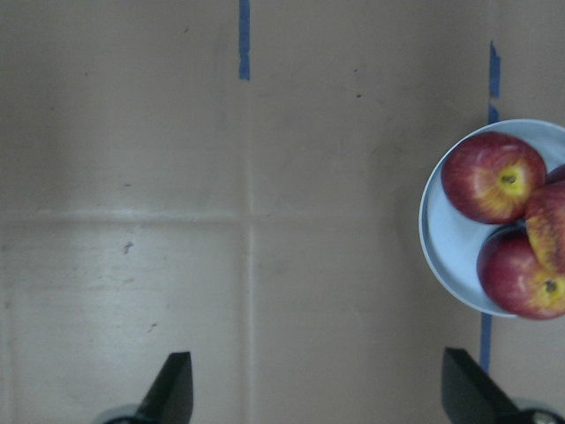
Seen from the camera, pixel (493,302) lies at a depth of thirty-seven centimetres.
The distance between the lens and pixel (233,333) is forty-one centimetres.
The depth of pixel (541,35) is thirty-eight centimetres.
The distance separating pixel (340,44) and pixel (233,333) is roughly thirty centimetres.
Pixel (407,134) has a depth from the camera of thirty-nine centimetres.
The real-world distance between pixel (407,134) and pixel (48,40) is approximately thirty-five centimetres.
